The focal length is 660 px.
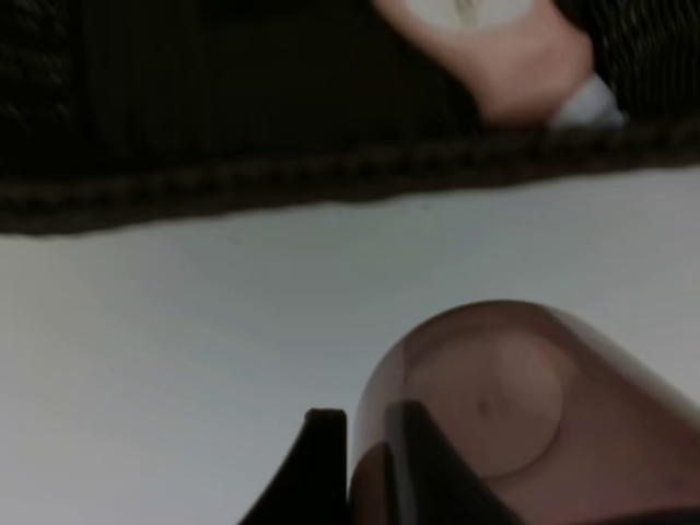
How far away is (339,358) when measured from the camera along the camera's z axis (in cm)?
28.4

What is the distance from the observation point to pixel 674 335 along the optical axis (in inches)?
11.49

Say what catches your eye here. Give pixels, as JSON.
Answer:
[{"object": "cup", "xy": [514, 416]}]

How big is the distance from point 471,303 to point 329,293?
0.06m

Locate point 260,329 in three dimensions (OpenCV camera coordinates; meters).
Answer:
(-0.037, 0.031, 0.283)

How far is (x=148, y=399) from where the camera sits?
0.918 ft

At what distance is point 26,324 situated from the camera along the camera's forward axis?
10.95 inches

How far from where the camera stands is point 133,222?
0.28 meters

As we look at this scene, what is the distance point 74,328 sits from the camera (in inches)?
10.99

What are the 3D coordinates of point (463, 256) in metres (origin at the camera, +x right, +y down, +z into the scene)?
(0.050, -0.001, 0.288)

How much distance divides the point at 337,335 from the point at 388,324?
0.074ft

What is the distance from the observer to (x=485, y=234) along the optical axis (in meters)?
0.29

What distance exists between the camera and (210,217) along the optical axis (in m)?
0.28

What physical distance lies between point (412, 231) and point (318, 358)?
0.07 m

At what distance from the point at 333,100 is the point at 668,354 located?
0.18 metres
